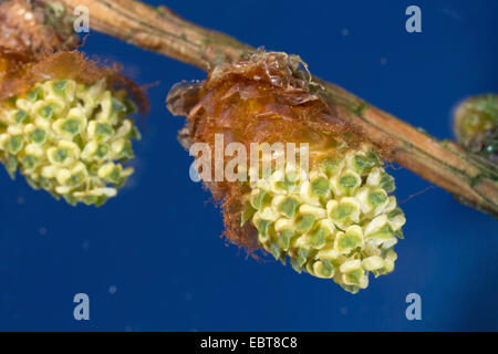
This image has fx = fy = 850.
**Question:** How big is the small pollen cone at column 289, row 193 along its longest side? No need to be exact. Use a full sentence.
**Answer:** Measured end to end, the small pollen cone at column 289, row 193 is approximately 0.01 meters.

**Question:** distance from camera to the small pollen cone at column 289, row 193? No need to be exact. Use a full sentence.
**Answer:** The depth of the small pollen cone at column 289, row 193 is 0.03 meters.

